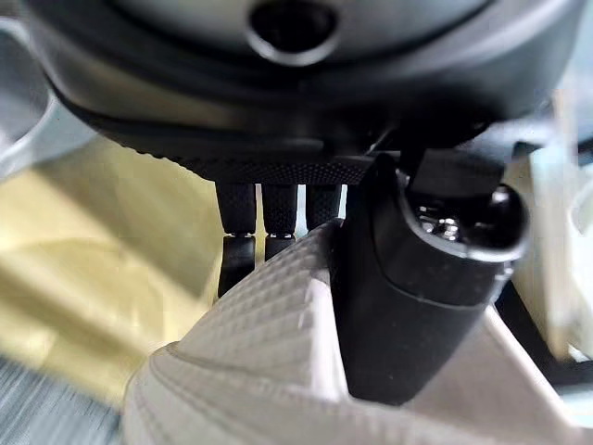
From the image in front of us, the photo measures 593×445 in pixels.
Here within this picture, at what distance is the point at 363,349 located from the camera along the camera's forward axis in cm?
6.8

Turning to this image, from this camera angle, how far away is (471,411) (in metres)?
0.070

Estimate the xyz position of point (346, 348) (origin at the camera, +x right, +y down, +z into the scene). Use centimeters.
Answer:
(0.9, 3.0, 7.2)

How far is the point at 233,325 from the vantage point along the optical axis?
7.1 centimetres

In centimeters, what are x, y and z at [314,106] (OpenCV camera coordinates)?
(0.1, -2.2, 5.0)

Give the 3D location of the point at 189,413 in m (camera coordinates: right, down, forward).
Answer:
(-0.025, 0.038, 0.059)

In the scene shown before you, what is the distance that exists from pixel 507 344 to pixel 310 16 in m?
0.084

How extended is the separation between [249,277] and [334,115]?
0.051 metres

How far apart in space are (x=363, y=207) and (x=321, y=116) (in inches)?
0.92

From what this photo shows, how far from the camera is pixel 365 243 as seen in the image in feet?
0.205

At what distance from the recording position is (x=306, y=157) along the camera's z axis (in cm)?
6.2

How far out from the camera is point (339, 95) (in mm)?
47

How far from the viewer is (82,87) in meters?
0.050

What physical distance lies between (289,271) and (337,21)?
0.054m

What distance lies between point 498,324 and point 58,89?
113mm

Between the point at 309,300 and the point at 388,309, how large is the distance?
0.018 m

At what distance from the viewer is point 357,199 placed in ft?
0.231

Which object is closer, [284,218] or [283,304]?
[283,304]

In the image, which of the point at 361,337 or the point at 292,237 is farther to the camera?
the point at 292,237

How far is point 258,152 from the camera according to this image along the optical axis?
6.1 cm
